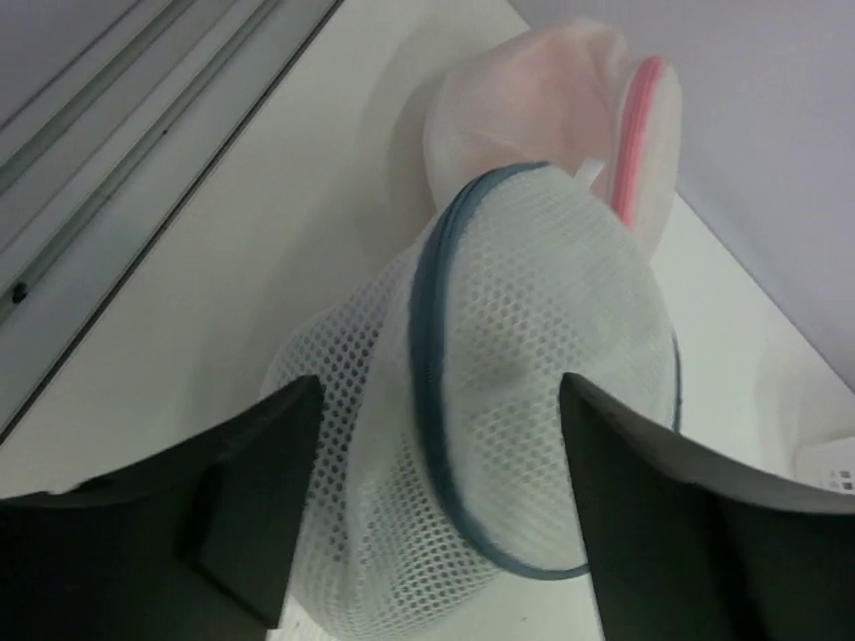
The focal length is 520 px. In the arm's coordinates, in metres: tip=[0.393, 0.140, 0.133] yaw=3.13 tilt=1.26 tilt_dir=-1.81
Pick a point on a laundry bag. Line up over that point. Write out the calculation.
Laundry bag: pixel (441, 490)
Going straight down, the gripper lands at: (437, 388)
Offset right in the picture ≈ 0.003 m
Offset up in the picture ≈ -0.028 m
Picture right, in the arm's axes = (cos(yaw), sin(yaw)) = (cos(3.13), sin(3.13)) = (-1.000, 0.012)
Picture up, in the arm's axes = (-sin(yaw), cos(yaw)) = (-0.012, -1.000)
Move = offset right * picture right + offset up * picture up = 0.003 * (-1.000, 0.012) + (-0.028) * (-0.012, -1.000) = (-0.003, 0.028) m
New position = tip + move = (0.393, 0.140) + (-0.003, 0.028) = (0.390, 0.168) m
Distance to move = sqrt((-0.003)^2 + 0.028^2) = 0.028 m
Already lined up (within 0.02 m)? 0.028 >= 0.02, so no
